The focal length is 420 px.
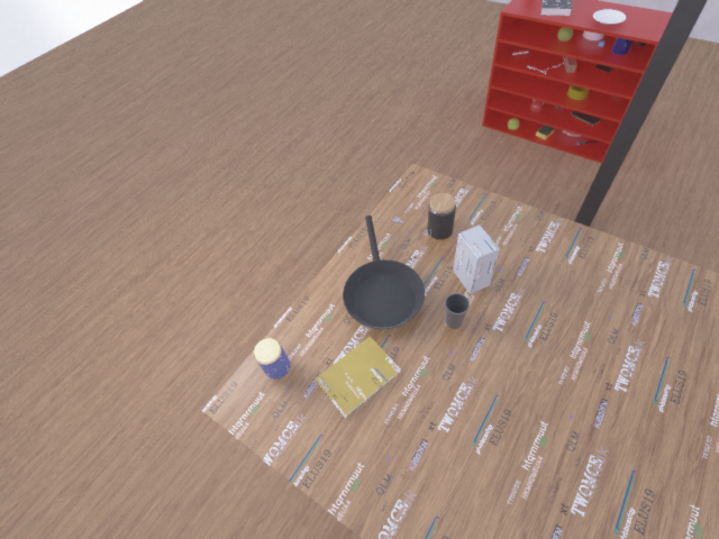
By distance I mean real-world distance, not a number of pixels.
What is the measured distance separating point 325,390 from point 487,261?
0.552 m

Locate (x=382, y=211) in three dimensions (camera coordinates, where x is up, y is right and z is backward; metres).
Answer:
(0.203, 0.081, -1.480)

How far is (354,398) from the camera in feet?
3.567

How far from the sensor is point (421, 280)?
1.244m

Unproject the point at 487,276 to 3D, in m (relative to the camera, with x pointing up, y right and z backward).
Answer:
(-0.021, 0.366, -1.212)

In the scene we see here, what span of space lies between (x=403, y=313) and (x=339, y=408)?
326mm

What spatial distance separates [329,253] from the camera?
231.1 centimetres

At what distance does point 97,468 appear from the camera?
1.758m

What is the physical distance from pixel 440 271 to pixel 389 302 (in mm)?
196

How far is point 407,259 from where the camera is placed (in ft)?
4.396

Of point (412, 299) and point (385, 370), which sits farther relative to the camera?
point (412, 299)

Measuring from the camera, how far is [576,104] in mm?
2390

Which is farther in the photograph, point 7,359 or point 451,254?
point 7,359

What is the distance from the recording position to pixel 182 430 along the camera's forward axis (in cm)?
181.7

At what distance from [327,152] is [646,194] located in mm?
1902

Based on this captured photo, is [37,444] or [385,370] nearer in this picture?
[385,370]

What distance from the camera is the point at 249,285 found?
2233 millimetres
